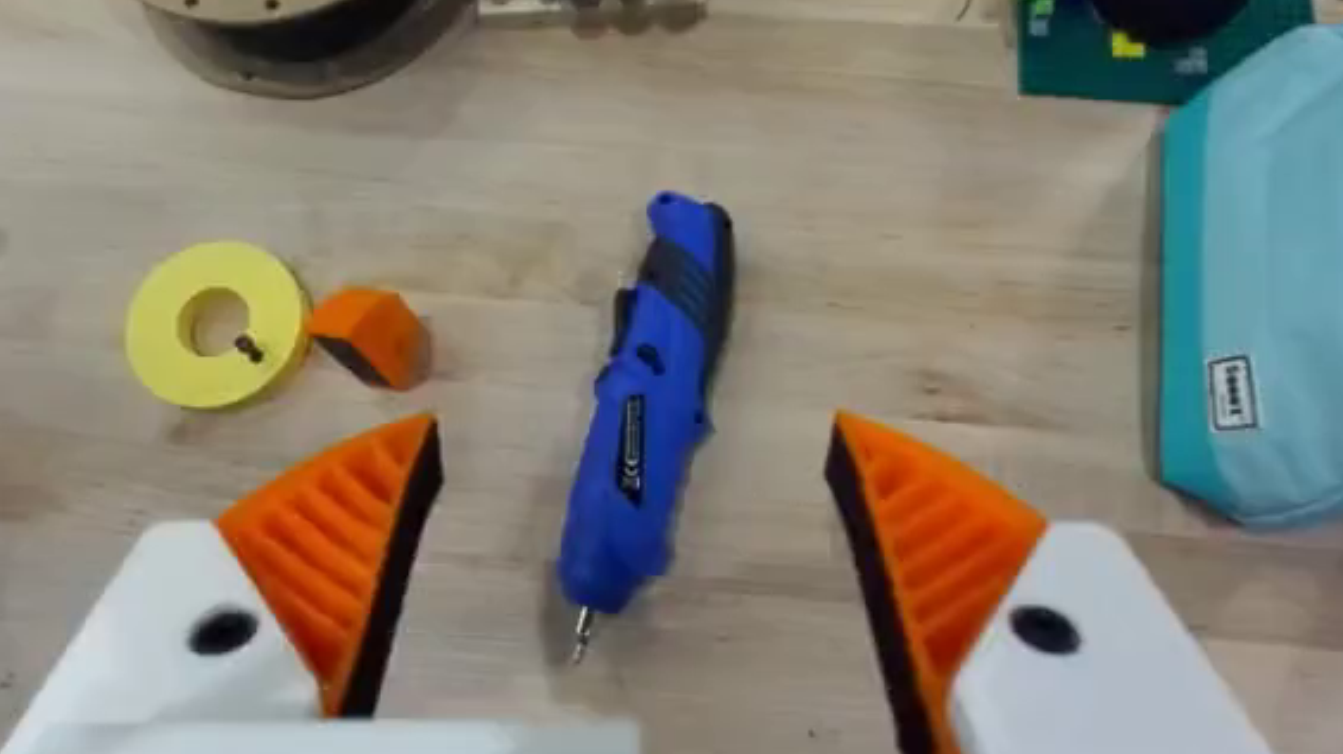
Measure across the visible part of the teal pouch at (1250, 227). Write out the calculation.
Real size ≈ 22.4 cm
Edges: (1250, 55), (1250, 526)
Size in the image = 526 - 55 = 471 px
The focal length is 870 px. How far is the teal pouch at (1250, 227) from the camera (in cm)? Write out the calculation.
Depth = focal length * real size / size in the image = 870 * 22.4 / 471 = 41.4 cm
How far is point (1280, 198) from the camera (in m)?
0.383
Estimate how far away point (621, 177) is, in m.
0.465
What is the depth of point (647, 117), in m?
0.475
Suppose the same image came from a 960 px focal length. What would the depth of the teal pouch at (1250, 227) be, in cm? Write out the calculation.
Depth = focal length * real size / size in the image = 960 * 22.4 / 471 = 45.7 cm
